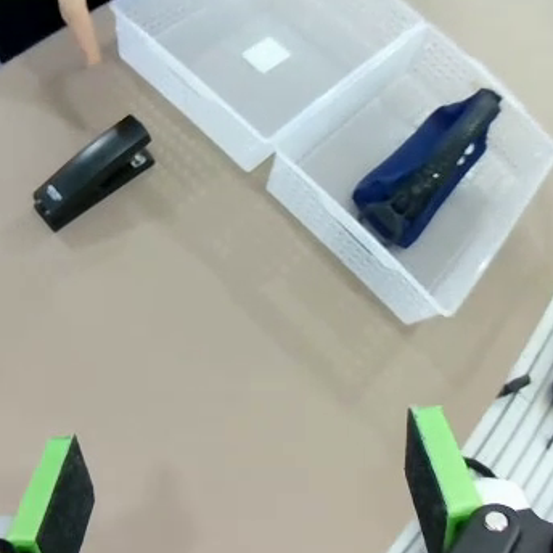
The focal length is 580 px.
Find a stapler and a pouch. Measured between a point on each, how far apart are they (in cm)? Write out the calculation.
Stapler: at (95, 172), depth ~ 48.6 cm
Pouch: at (428, 166), depth ~ 49.3 cm
Difference in the image plane ~ 29.4 cm
Depth difference = 49.3 - 48.6 = 0.7 cm
Total distance = sqrt(difference in the image plane**2 + depth difference**2) = sqrt(29.4**2 + 0.7**2) = 29.4 cm
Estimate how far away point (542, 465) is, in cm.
65.6
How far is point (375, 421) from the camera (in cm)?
50.2
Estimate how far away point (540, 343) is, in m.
0.724
